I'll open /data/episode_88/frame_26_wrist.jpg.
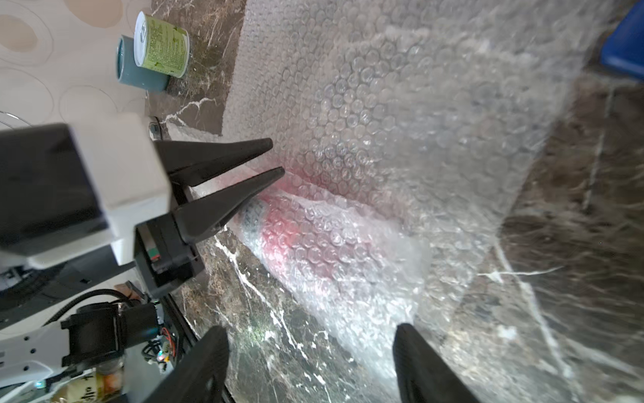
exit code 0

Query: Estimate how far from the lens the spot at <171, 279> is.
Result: Looking through the camera, the spot at <171, 279> is about 152 mm away.
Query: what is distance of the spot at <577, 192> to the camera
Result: The camera sees the spot at <577, 192> at a depth of 119 mm.
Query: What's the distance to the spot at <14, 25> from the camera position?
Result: In camera coordinates, the spot at <14, 25> has a depth of 449 mm.
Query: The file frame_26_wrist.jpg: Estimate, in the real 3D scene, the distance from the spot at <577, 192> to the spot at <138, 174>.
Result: Measured in 3D, the distance from the spot at <577, 192> to the spot at <138, 174> is 179 mm.
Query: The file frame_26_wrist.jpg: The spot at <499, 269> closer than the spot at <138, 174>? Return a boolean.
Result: false
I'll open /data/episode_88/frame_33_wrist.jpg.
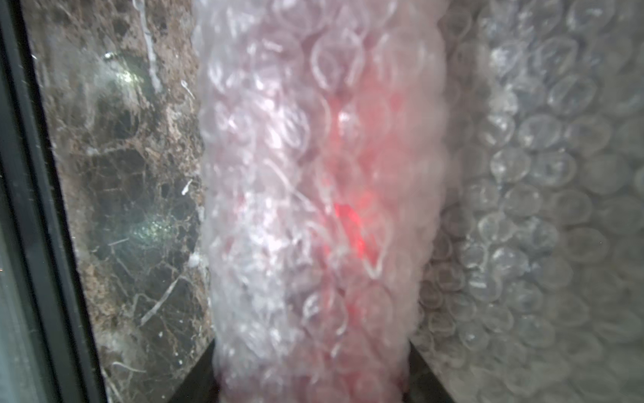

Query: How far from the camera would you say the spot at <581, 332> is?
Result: In camera coordinates, the spot at <581, 332> has a depth of 92 mm.
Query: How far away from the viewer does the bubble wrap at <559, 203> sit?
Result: The z-distance from the camera to the bubble wrap at <559, 203> is 86 mm.
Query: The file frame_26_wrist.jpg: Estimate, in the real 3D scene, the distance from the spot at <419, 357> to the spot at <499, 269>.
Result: A straight line from the spot at <419, 357> to the spot at <499, 269> would be 88 mm long.
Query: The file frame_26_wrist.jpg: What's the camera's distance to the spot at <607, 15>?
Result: The spot at <607, 15> lies at roughly 111 mm from the camera.
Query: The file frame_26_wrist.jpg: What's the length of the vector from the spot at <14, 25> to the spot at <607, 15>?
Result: The distance separating the spot at <14, 25> and the spot at <607, 15> is roughly 819 mm.
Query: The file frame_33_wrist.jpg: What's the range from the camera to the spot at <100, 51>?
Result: The image puts the spot at <100, 51> at a depth of 119 mm.
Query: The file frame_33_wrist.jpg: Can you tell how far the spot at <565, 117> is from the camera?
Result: The camera sees the spot at <565, 117> at a depth of 81 mm.
